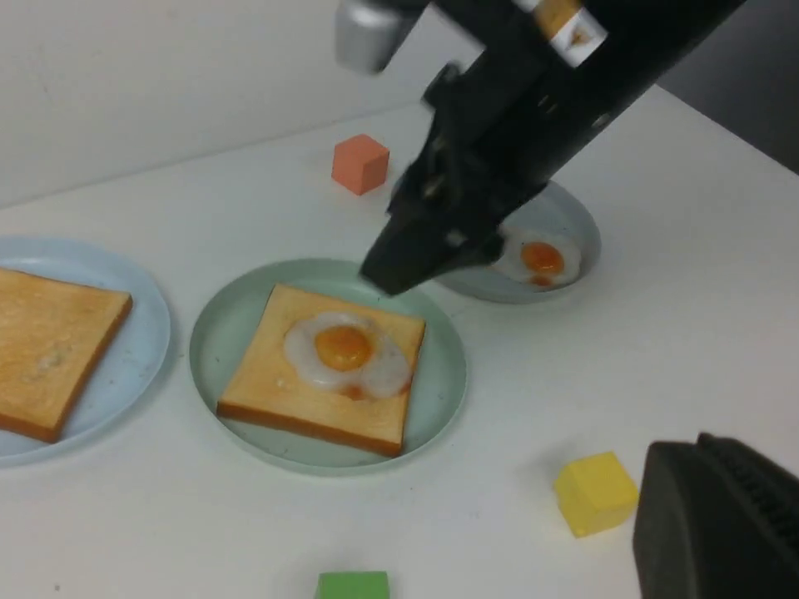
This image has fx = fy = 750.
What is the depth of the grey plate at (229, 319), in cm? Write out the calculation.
Real span ~ 18.5 cm
Edges: (200, 315), (450, 422)
Span in pixels = sqrt((450 - 200)**2 + (422 - 315)**2) = 272 px
Distance = focal length * real span / span in pixels = 750 * 18.5 / 272 = 51.0 cm
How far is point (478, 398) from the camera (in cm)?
52.5
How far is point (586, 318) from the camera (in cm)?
60.4
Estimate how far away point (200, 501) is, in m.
0.43
